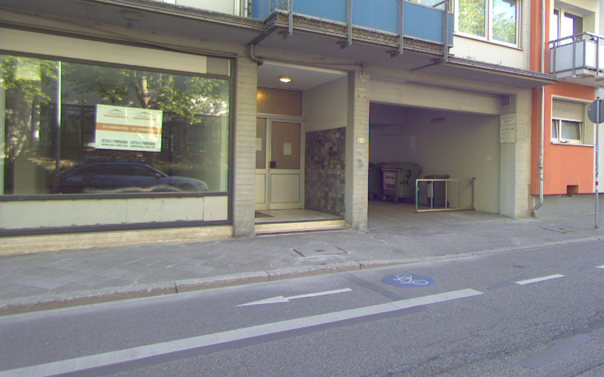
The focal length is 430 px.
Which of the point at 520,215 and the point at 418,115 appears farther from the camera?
the point at 418,115

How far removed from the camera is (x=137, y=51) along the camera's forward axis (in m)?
7.63

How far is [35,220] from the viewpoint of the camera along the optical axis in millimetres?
7278

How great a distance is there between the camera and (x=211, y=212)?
8.34 metres

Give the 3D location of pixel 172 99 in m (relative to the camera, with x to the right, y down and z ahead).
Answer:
(-3.38, -2.27, 11.75)

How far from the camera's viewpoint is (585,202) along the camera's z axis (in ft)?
42.4

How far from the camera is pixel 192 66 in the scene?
8.03 m

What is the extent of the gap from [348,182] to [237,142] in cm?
259

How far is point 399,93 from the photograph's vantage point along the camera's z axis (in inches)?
411

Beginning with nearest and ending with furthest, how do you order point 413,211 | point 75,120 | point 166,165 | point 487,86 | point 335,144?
point 335,144 → point 487,86 → point 413,211 → point 166,165 → point 75,120

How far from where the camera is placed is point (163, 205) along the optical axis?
8002 mm

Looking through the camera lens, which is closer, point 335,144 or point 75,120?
point 335,144

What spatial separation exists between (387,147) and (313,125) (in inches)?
278

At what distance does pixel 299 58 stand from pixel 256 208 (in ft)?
13.2

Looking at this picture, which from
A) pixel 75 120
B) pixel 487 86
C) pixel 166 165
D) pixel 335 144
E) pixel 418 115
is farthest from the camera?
pixel 75 120

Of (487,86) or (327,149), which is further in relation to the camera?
(487,86)

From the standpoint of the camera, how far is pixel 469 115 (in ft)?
42.9

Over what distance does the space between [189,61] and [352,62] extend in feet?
11.1

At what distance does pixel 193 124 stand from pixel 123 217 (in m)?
4.32

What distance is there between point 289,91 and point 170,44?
407 cm

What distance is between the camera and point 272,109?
11.2 m

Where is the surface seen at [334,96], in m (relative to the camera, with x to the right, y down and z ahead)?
(0.76, -2.05, 9.88)

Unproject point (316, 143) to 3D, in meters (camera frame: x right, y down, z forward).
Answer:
(0.37, -1.08, 10.73)
